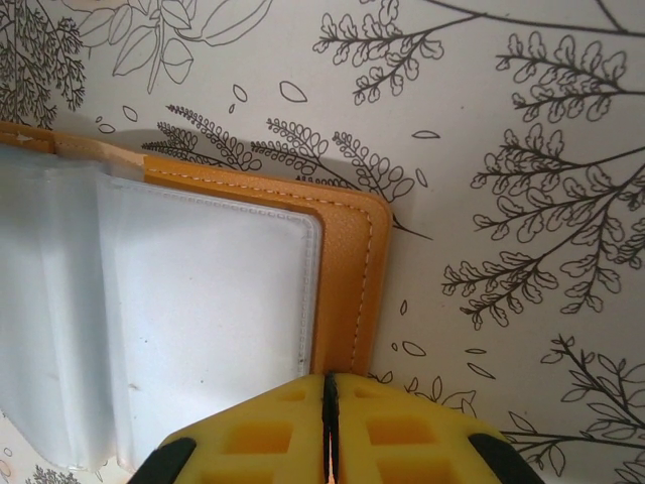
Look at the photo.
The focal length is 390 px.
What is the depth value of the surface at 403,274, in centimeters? 8.2 cm
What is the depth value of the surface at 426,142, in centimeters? 7.4 cm
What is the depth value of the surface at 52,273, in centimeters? 10.3 cm
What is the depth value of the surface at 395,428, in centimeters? 7.2 cm
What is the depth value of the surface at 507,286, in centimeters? 7.5 cm
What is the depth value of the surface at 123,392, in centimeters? 11.6 cm
